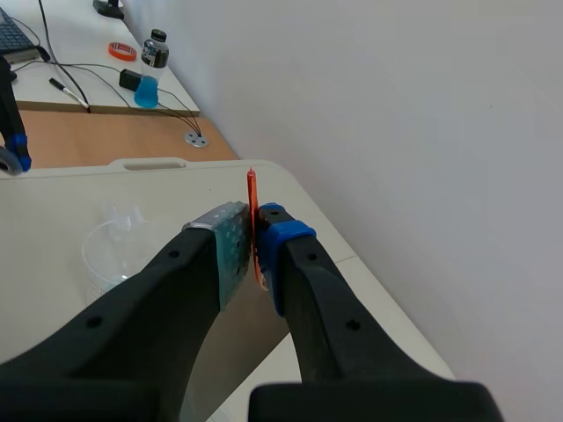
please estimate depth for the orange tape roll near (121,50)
120.2cm.
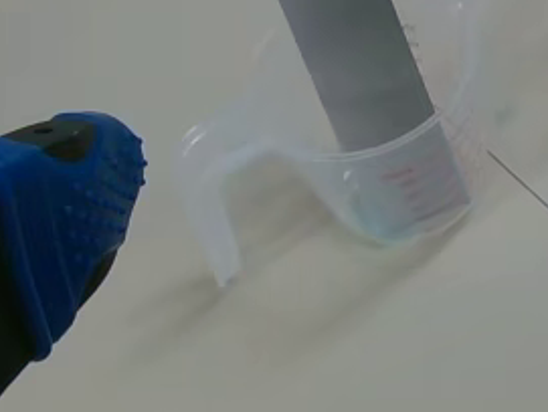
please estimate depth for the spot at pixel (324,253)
36.1cm.
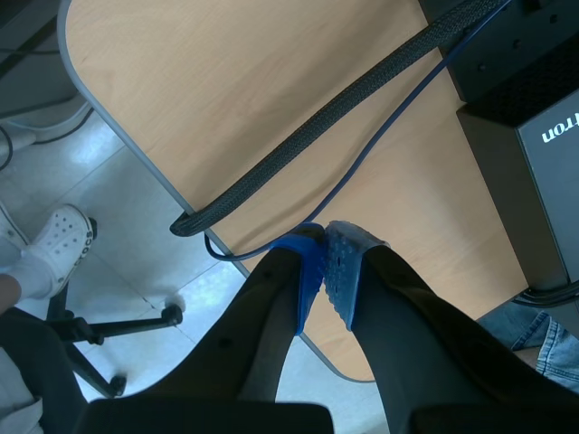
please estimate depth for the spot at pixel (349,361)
40.0cm.
